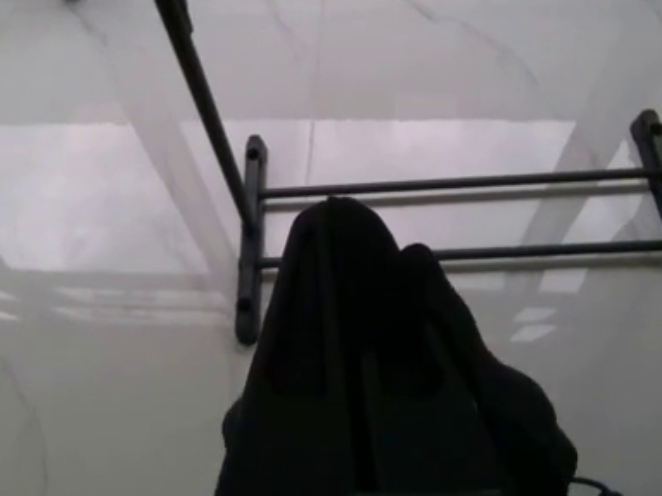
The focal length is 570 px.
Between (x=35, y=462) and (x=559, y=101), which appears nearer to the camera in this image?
(x=35, y=462)

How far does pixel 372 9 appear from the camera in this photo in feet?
4.054

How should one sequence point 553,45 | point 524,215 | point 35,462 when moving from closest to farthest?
point 35,462 < point 524,215 < point 553,45

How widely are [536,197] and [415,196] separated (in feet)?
0.674

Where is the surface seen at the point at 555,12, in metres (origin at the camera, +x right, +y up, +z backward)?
(0.465, 0.492, -1.212)

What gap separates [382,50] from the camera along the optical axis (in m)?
1.179

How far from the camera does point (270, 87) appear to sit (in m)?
1.144

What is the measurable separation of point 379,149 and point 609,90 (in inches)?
17.93

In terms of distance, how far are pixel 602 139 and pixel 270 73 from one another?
25.39 inches

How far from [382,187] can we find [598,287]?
1.238 feet

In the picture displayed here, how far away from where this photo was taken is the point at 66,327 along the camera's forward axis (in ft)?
3.005

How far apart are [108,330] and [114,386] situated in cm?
9.6

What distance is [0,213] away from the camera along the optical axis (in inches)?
40.24

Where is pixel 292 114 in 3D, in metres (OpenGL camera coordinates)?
(-0.079, 0.262, -1.108)

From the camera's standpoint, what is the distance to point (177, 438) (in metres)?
0.831

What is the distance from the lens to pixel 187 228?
3.260 ft

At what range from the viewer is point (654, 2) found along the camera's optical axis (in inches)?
47.82

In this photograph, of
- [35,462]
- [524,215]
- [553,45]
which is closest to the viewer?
[35,462]

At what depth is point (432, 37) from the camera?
1192 millimetres

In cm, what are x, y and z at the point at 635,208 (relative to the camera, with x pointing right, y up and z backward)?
(50.7, 6.7, -99.6)

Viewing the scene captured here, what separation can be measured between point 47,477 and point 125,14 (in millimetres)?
994

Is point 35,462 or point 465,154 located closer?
point 35,462
